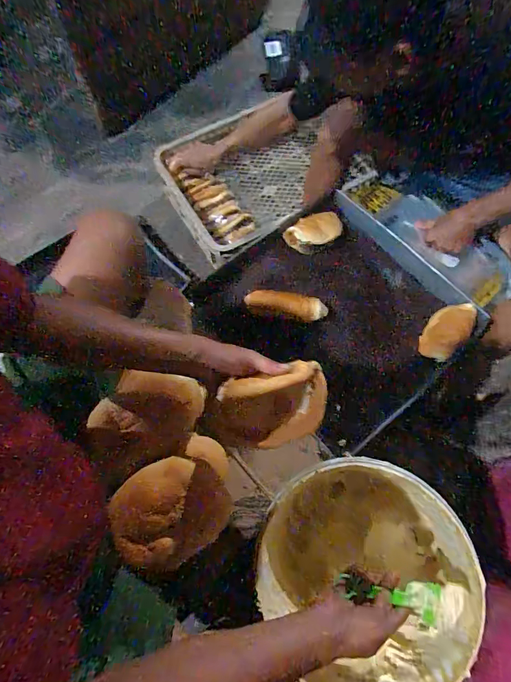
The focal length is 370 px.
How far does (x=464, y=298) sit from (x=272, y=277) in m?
0.420

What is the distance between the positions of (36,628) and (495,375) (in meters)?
0.797

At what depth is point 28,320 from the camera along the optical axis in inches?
18.06

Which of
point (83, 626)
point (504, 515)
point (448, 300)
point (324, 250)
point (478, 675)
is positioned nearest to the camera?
point (83, 626)

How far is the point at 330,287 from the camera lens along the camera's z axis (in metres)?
0.891

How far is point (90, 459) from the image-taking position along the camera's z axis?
1.716ft

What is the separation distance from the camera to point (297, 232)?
850 mm

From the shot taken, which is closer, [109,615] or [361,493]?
[109,615]

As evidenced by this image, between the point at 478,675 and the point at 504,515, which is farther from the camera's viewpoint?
the point at 504,515

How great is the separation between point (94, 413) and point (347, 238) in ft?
2.170

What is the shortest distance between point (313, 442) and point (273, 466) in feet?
0.270

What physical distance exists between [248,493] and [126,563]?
0.209 m

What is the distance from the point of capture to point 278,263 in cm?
89.2

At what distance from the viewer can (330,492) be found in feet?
2.258

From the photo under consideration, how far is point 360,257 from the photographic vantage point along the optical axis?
87.3cm

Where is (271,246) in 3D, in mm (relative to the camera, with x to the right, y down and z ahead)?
(39, -222, 876)

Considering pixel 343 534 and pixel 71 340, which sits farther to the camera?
pixel 343 534

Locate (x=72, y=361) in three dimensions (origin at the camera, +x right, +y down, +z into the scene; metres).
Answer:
(-0.243, 0.027, 0.495)

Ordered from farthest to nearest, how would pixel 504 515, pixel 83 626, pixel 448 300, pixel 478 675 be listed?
1. pixel 448 300
2. pixel 504 515
3. pixel 478 675
4. pixel 83 626

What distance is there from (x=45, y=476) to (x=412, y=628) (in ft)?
1.979

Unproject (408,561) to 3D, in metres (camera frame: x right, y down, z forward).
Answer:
(0.252, 0.362, 0.614)

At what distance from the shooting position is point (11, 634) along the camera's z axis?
40.6cm

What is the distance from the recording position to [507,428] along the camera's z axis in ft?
2.211
